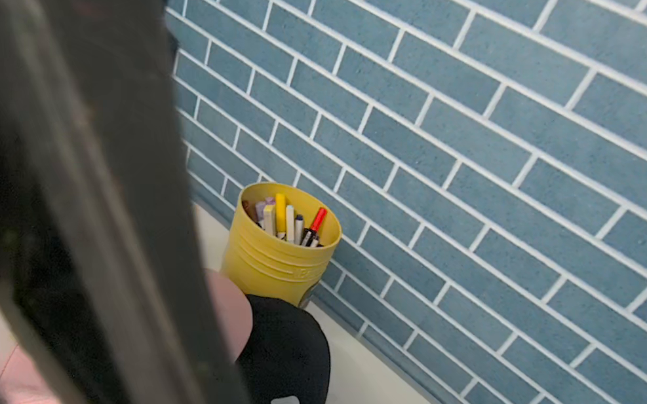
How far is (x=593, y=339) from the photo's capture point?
486 millimetres

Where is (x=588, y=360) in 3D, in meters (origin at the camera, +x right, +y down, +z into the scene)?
(0.290, 0.165, 0.492)

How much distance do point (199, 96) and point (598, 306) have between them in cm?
60.6

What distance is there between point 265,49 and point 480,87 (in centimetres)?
29.5

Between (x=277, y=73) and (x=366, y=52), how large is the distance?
0.448 feet

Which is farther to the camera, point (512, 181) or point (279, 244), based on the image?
point (512, 181)

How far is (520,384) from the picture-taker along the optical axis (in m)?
0.535

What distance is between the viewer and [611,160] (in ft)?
1.504

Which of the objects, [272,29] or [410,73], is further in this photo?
[272,29]

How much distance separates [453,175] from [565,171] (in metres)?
0.110

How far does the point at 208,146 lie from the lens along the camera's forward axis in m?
0.737

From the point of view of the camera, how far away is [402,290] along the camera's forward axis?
23.49 inches

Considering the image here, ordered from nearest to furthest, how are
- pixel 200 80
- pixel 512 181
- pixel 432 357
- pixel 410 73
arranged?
1. pixel 512 181
2. pixel 410 73
3. pixel 432 357
4. pixel 200 80

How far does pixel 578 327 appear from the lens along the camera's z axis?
1.617 feet

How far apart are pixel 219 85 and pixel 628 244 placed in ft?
1.828

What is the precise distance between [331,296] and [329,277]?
28 millimetres

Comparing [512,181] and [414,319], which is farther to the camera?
[414,319]

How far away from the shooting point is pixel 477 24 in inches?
19.76

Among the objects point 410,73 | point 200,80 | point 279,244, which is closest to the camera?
point 279,244

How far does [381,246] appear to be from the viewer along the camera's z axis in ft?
1.979

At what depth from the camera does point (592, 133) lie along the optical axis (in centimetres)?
46.3

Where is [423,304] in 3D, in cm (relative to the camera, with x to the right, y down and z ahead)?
(13.0, 12.9, 58.4)

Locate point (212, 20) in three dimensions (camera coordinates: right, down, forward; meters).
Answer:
(-0.168, -0.244, 0.688)
